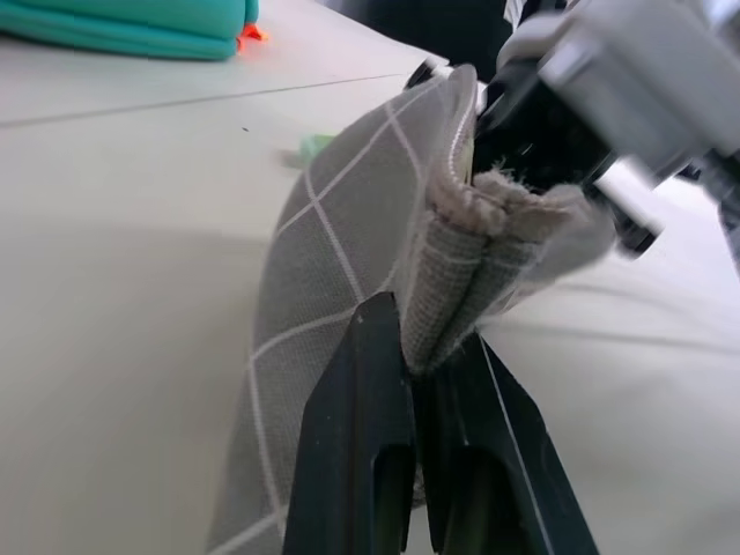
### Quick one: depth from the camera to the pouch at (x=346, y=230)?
around 11.9 centimetres

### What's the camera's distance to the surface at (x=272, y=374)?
around 10.7 centimetres

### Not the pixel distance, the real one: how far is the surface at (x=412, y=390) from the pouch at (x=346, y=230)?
around 6.2 centimetres

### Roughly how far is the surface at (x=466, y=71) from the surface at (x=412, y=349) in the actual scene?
around 6.9 centimetres

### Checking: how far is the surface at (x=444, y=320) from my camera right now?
around 6.1 centimetres

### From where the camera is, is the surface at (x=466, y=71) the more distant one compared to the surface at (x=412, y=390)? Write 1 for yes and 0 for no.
1

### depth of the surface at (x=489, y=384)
around 6.3 centimetres

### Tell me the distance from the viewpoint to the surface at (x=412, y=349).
around 6.4 centimetres

